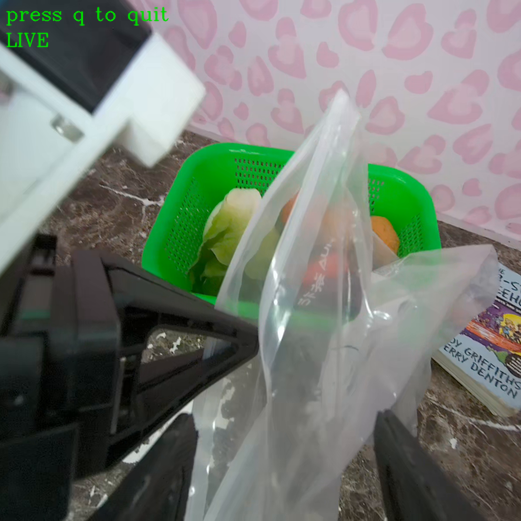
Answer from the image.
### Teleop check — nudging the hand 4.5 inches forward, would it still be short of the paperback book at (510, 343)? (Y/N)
Y

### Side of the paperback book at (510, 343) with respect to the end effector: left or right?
Right, judging by the image.

